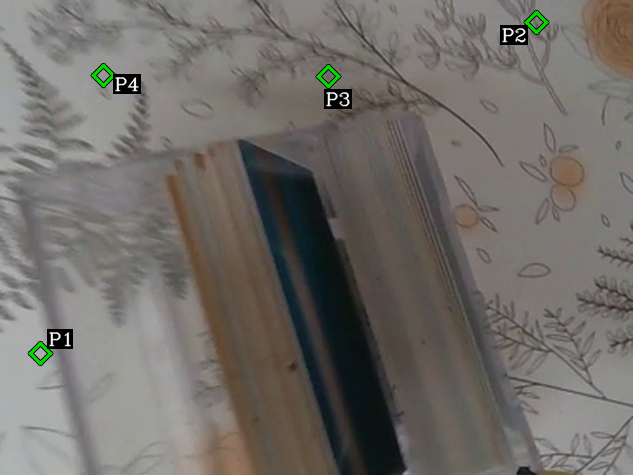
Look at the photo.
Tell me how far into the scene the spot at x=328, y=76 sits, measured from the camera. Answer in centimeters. 22.1cm
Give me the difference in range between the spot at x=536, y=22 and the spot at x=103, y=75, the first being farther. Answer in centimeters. 3.7cm
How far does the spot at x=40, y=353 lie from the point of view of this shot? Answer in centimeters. 18.2cm
